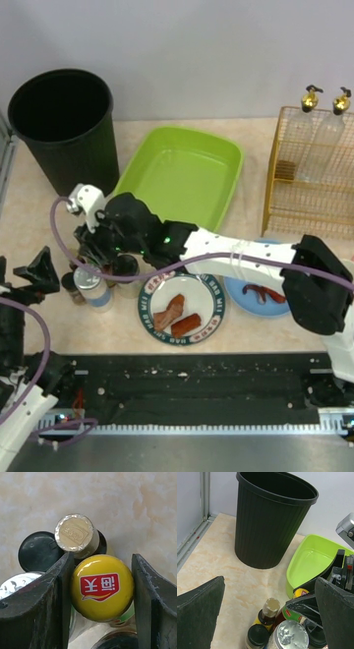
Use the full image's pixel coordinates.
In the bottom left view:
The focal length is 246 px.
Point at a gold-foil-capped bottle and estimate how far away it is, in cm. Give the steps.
Location: (75, 532)
Endpoints: (63, 550), (91, 522)
Span in pixels = √((91 − 63)² + (550 − 522)²) = 40 px
Physical span ≈ 2.6 cm
Depth = focal length × physical span / span in pixels = 246 × 2.6 / 40 = 16.0 cm
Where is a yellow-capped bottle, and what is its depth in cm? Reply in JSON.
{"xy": [102, 587], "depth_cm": 11.8}
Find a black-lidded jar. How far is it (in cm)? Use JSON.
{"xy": [37, 550], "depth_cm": 21.5}
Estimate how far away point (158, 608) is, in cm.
7.2
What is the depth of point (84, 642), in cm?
28.7
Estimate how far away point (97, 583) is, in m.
0.118
